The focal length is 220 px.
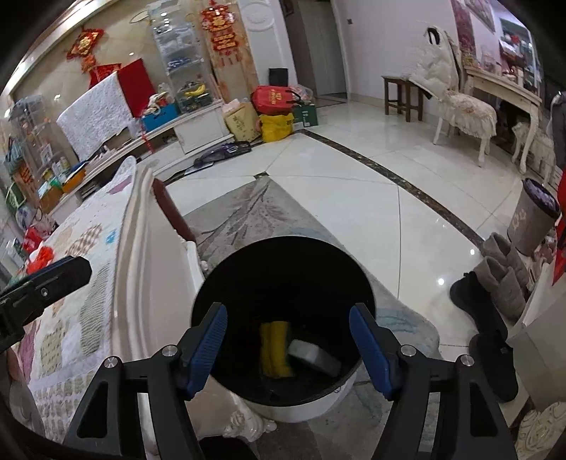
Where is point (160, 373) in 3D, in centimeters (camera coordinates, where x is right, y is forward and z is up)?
(-4.2, 5.7, -4.1)

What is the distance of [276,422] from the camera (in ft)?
1.438

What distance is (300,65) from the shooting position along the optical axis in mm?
2665

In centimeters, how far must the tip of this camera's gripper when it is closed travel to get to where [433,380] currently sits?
9.2

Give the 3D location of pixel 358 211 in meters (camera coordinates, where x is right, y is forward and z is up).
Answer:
(0.329, 0.921, 0.179)

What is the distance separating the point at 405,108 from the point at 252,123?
159.0 cm

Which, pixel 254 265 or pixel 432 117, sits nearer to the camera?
pixel 254 265

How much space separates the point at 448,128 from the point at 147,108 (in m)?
2.545

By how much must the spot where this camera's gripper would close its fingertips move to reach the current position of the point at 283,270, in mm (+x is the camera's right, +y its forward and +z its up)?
(-3, 185, 10)

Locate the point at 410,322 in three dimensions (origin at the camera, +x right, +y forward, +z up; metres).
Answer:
(0.355, 0.519, -0.198)

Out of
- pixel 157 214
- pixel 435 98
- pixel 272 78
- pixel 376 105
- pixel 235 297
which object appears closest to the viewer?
pixel 235 297

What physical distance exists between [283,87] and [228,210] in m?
1.197

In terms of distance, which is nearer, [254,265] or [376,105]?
[254,265]

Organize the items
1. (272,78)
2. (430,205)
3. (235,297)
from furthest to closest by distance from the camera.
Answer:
(272,78) → (430,205) → (235,297)

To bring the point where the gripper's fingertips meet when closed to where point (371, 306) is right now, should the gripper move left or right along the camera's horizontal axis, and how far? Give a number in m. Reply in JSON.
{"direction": "right", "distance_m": 0.090}

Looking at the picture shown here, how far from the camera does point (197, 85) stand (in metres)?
1.268

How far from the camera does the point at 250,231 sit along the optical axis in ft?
3.122

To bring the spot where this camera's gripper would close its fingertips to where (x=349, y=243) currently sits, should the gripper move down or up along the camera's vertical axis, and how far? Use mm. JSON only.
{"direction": "up", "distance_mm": 66}

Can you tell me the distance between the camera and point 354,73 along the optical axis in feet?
7.190

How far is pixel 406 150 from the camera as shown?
1.270 m

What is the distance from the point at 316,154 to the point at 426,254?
1.005m

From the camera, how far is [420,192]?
94.1cm

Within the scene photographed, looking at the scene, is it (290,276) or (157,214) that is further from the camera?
(157,214)

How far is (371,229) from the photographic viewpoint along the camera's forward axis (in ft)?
2.740

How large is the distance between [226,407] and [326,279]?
0.972ft

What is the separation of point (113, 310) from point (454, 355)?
77.7 cm

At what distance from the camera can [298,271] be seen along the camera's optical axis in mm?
315
